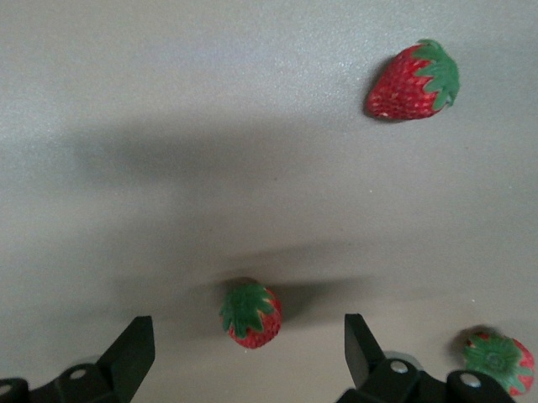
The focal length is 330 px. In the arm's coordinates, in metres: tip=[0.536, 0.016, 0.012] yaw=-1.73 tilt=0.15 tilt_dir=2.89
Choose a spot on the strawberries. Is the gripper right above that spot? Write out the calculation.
Strawberries: at (251, 314)
Where the gripper would land: (249, 321)
Offset right in the picture ≈ 0.002 m
Offset up in the picture ≈ 0.006 m
Picture right, in the arm's axes = (cos(yaw), sin(yaw)) = (cos(-1.73), sin(-1.73)) = (-0.159, -0.987)
Picture up, in the arm's axes = (-sin(yaw), cos(yaw)) = (0.987, -0.159)
Move = offset right · picture right + offset up · picture up = 0.002 · (-0.159, -0.987) + 0.006 · (0.987, -0.159) = (0.006, -0.003) m
Goal = tip + move = (0.536, 0.016) + (0.006, -0.003) = (0.542, 0.013) m
Length of the move = √(0.006² + (-0.003)²) = 0.007 m
Lined up (within 0.02 m)? 0.007 < 0.02, so yes
